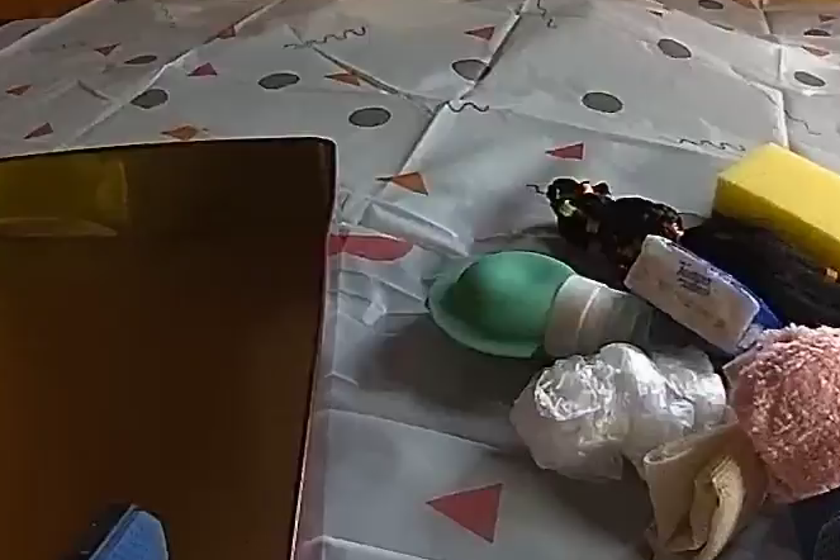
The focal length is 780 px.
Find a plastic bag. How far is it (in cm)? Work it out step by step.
Location: (589, 411)
Opposite edges: (592, 357), (644, 454)
Size in the image = sqrt((644 - 592)**2 + (454 - 357)**2) = 110 px
Physical size ~ 3.9 cm
Depth = focal length * physical size / size in the image = 780 * 3.9 / 110 = 27.7 cm
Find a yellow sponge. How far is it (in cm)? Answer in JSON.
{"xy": [772, 188], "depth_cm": 41.4}
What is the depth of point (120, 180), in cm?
37.7
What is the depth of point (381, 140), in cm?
48.8
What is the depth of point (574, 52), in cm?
61.5
